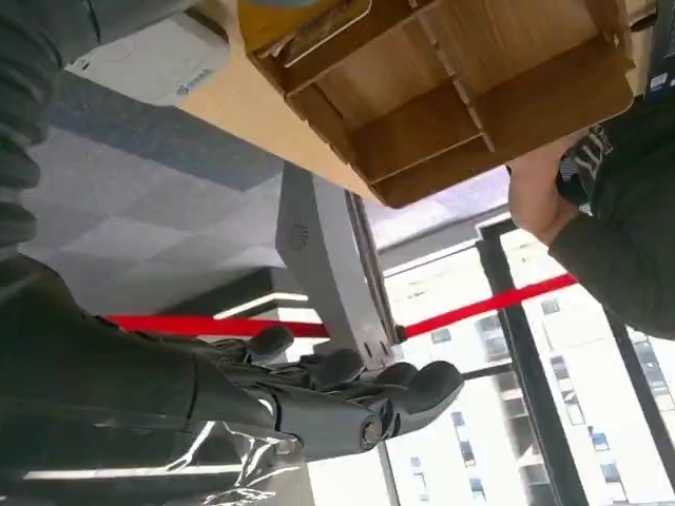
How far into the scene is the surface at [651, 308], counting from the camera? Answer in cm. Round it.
72 cm.
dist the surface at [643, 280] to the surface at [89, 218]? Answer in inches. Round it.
About 86 in.
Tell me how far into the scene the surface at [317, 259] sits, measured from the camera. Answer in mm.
1449 mm or so.
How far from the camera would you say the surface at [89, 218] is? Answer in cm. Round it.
213 cm, roughly.
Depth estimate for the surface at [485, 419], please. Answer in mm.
Roughly 3415 mm from the viewpoint.
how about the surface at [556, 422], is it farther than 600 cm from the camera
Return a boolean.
False
